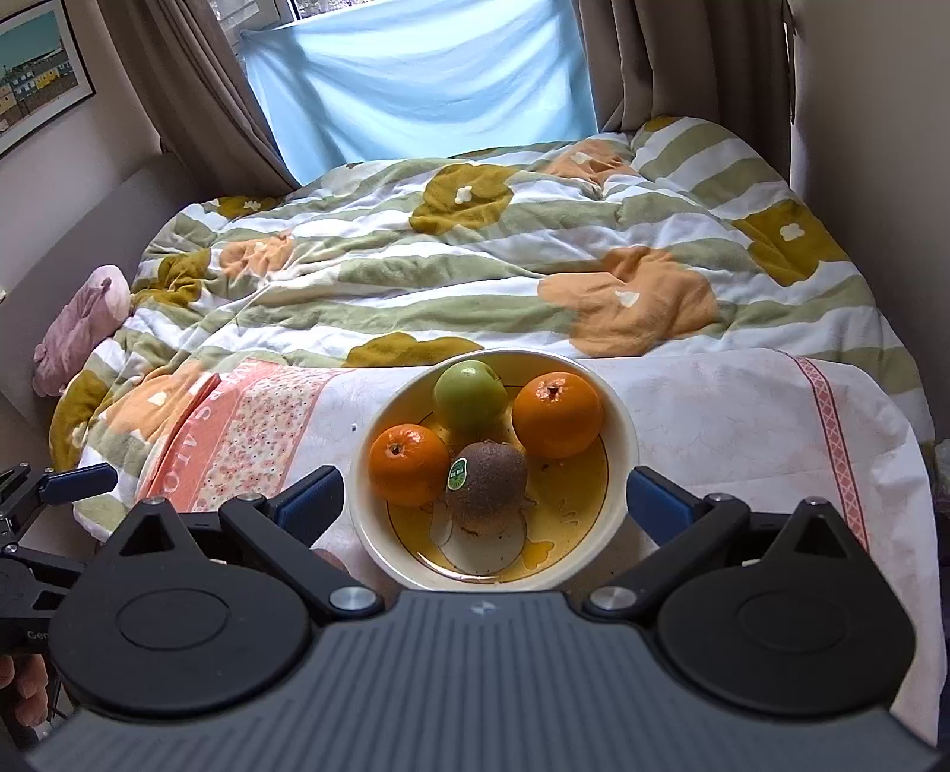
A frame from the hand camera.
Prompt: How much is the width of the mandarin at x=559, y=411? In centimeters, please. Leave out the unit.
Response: 6.1

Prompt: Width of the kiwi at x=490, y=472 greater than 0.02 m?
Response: yes

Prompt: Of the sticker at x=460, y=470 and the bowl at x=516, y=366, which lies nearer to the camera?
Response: sticker

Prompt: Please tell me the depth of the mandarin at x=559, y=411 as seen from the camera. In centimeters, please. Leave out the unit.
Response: 28.5

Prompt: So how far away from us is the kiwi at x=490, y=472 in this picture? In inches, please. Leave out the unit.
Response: 10.6

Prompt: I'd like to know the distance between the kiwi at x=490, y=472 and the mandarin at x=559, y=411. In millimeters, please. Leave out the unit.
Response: 60

